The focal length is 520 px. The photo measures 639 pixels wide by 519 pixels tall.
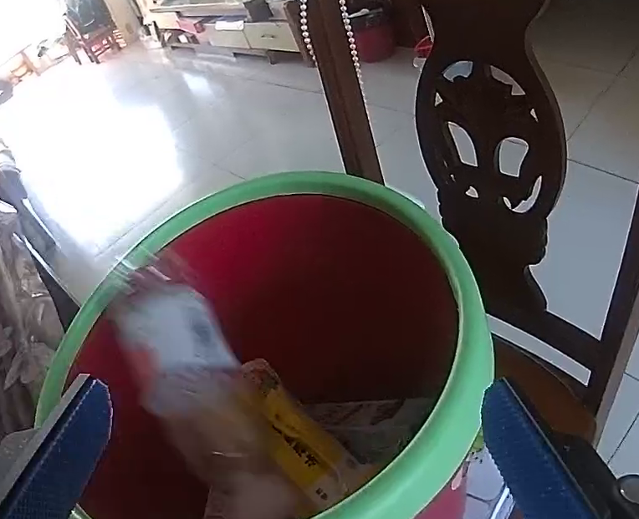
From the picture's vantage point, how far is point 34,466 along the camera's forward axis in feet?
0.242

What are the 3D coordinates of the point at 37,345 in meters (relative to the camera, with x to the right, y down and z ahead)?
(-0.241, 0.076, 0.391)

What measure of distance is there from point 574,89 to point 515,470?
6.432 feet

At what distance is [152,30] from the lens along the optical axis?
3.773 metres

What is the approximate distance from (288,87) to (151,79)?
144.0 centimetres

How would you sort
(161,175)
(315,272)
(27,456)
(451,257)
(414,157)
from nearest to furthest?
(27,456) → (451,257) → (315,272) → (414,157) → (161,175)

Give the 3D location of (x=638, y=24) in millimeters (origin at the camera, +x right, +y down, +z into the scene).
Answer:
(1522, -1089, 1903)

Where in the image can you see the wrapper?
(179,344)

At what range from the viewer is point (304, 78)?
2426 mm

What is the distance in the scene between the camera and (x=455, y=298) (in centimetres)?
23.3

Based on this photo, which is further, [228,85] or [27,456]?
[228,85]

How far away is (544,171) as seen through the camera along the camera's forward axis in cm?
44.3

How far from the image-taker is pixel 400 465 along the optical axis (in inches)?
6.83

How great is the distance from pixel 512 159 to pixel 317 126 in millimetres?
1595

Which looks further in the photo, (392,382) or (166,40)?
(166,40)

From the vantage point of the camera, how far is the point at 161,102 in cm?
289.5

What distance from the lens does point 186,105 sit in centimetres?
269.2

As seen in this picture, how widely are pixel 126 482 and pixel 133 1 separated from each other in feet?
16.537
